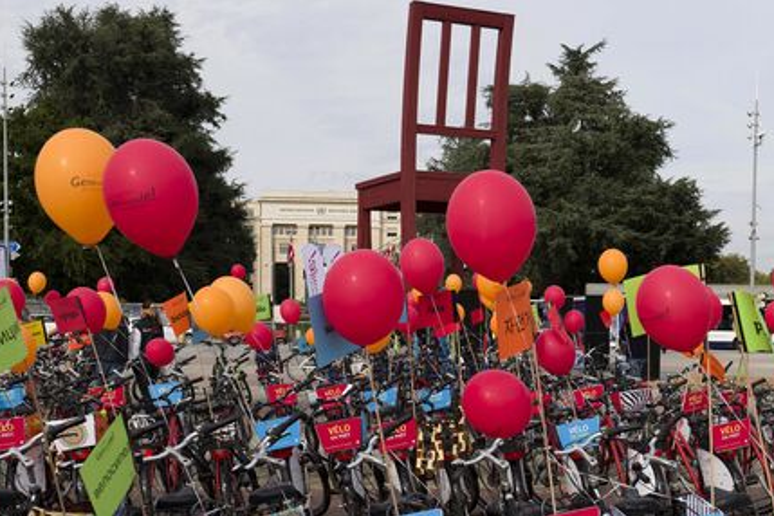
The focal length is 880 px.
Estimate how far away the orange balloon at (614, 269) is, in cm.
910.9
